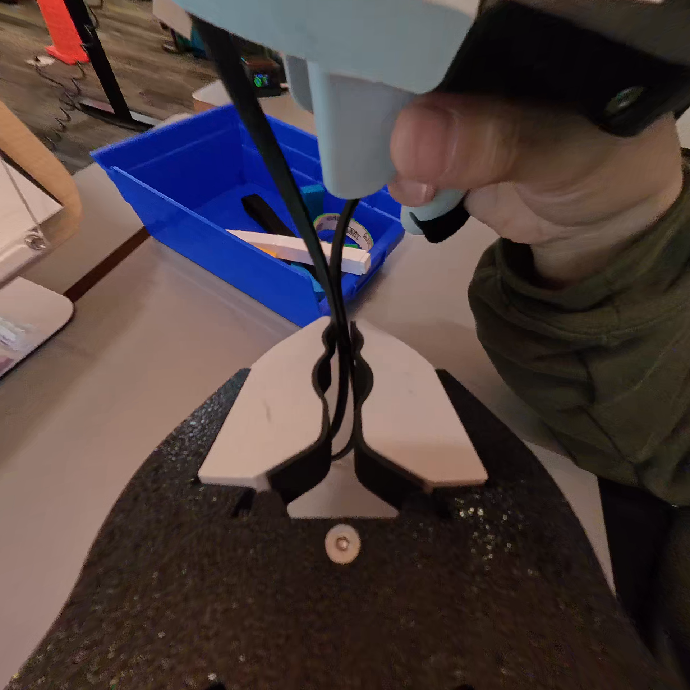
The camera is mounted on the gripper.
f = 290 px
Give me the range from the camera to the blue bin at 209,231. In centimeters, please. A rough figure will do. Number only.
28
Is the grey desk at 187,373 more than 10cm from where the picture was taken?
Yes
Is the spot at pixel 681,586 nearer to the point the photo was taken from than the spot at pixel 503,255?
No
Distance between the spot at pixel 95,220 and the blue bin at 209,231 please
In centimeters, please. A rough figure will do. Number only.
25
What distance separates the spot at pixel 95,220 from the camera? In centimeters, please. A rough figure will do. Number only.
39
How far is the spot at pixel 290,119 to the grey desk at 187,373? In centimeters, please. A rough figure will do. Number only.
57
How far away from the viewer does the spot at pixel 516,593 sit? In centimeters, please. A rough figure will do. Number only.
4
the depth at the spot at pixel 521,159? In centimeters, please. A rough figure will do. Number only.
8
